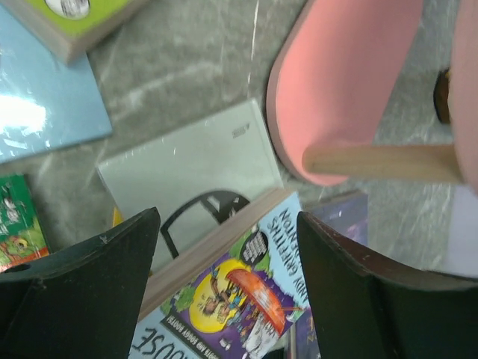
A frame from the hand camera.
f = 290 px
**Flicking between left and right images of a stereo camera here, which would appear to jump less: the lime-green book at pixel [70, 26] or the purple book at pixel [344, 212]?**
the purple book

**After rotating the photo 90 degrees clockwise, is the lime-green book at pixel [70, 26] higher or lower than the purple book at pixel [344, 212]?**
higher

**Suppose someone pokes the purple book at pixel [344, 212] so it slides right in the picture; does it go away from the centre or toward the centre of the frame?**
away from the centre

